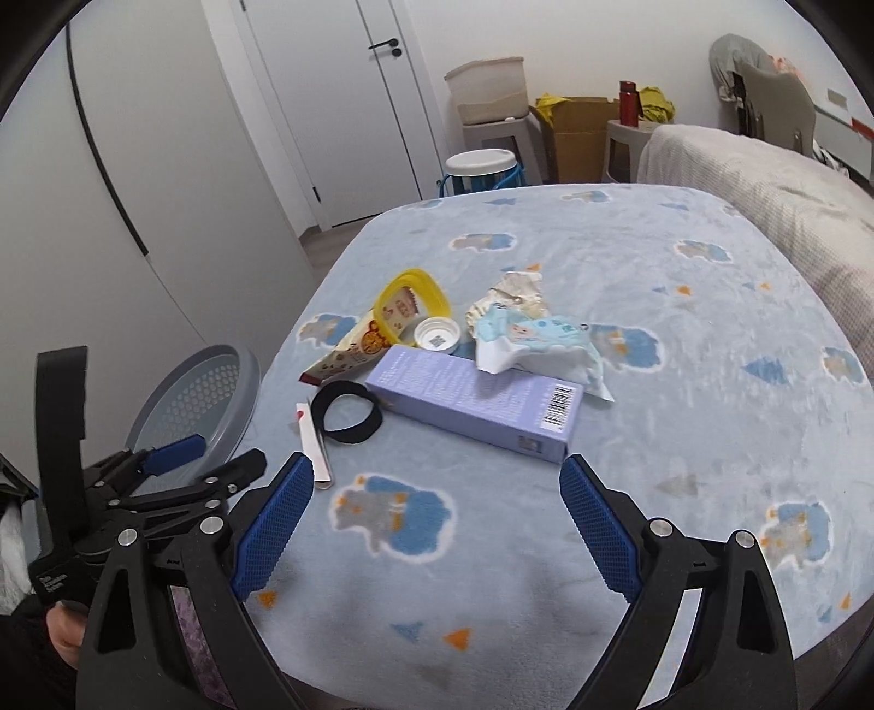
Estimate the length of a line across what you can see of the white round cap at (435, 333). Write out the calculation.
Actual size: about 4.2 cm
Edge pixels: (414, 330), (460, 337)
Size in the image = sqrt((460 - 414)^2 + (337 - 330)^2) = 47 px
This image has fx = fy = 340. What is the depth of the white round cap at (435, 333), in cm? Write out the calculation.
Depth = focal length * actual size / size in the image = 340 * 4.2 / 47 = 30.4 cm
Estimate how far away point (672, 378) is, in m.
0.216
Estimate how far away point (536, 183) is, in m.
1.290
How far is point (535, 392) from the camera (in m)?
0.206
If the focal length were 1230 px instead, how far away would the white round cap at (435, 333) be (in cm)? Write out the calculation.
Depth = focal length * actual size / size in the image = 1230 * 4.2 / 47 = 109.9 cm
